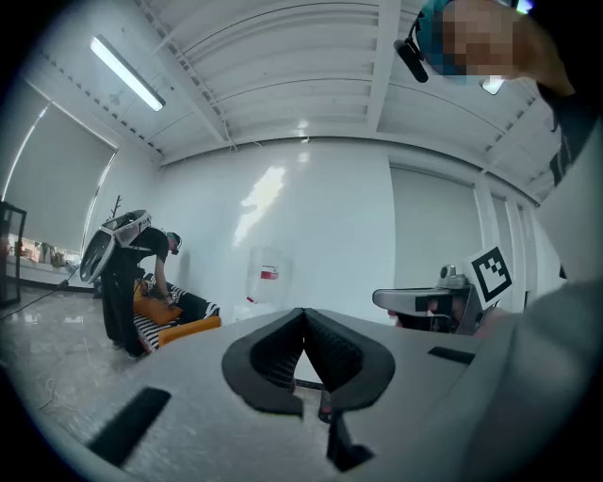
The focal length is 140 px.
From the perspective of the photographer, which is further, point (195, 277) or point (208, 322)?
point (195, 277)

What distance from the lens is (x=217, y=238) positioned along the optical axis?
1.499m

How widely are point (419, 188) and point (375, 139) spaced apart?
2.676ft

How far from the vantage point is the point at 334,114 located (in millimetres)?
1305

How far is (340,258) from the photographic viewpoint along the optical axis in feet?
4.068

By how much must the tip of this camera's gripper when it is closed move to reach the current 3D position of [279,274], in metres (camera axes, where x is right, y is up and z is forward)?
(-0.201, -0.248, 1.083)

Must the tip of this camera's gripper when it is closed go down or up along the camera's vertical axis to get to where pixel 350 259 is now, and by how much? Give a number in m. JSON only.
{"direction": "down", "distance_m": 0.125}

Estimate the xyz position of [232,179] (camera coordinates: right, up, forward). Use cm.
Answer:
(-90.0, 78.2, 165.5)

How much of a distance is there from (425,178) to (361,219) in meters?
1.173

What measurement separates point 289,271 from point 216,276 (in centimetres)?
84.4

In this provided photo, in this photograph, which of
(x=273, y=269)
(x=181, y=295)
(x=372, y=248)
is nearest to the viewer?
(x=273, y=269)

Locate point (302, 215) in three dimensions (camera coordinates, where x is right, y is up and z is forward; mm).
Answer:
(11, 241, 1385)

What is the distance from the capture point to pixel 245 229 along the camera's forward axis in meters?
1.459

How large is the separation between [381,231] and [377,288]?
52.7 cm

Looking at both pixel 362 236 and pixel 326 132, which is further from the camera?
pixel 326 132

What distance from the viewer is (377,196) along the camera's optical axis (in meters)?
1.302

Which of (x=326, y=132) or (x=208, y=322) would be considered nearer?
(x=208, y=322)

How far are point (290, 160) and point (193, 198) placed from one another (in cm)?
148.2

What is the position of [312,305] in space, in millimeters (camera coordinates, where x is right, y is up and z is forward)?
(94, -587, 1191)

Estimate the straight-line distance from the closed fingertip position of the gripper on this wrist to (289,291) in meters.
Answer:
1.220

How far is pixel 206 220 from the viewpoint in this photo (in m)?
1.585

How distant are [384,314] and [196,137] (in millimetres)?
3456

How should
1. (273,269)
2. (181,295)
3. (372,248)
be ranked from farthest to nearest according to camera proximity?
(181,295) → (372,248) → (273,269)

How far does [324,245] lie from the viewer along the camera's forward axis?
4.227 ft

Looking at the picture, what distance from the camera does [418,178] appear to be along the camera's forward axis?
1402 mm

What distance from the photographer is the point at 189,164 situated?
6.421 feet

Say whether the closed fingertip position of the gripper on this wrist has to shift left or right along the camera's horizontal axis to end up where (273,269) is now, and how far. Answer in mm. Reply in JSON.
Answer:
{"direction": "left", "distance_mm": 229}
